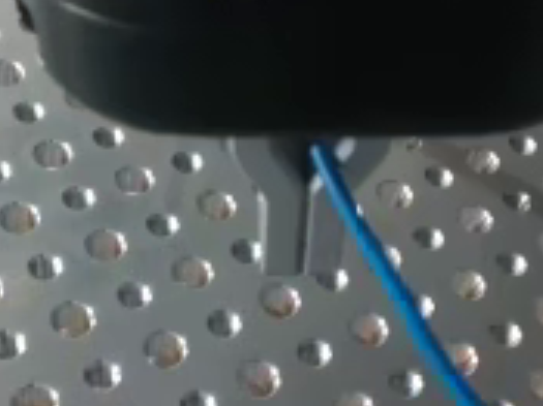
From the viewpoint of this shot, is point (482, 330) under 13cm away? (Y/N)
N
Straight-line distance, point (287, 326) to point (209, 249)? Tell me briefly.
Best guess: 2.5cm.
Taking 20cm as the threshold, is point (501, 175) beyond it from the camera? (Y/N)
Y
Does point (209, 159) fall at a range of less than 9.9cm from the camera? (Y/N)
N
Give the 3D distance separating point (482, 330) and point (209, 159). Tell me briefly.
Looks like 7.4cm.
Give the depth of point (448, 280) relative to the camera. Tell me briefly.
Estimated at 21.9cm.
